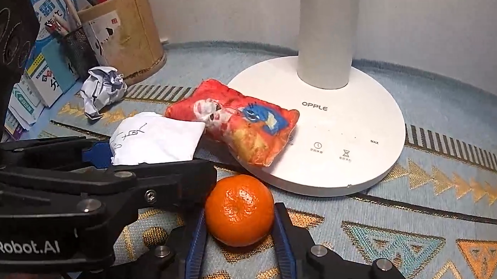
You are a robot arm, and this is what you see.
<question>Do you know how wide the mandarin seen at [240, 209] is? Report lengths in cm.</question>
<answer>The true width of the mandarin seen at [240, 209] is 3.6 centimeters.</answer>
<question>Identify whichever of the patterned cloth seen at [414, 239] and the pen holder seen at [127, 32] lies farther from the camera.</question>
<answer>Comparing the pen holder seen at [127, 32] and the patterned cloth seen at [414, 239], the more distant object is the pen holder.</answer>
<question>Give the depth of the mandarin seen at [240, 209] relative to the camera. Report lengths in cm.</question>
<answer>The camera is separated from the mandarin seen at [240, 209] by 10.5 centimeters.</answer>
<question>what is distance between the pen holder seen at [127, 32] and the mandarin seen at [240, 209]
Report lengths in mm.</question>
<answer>The distance of the pen holder seen at [127, 32] from the mandarin seen at [240, 209] is about 235 millimeters.</answer>
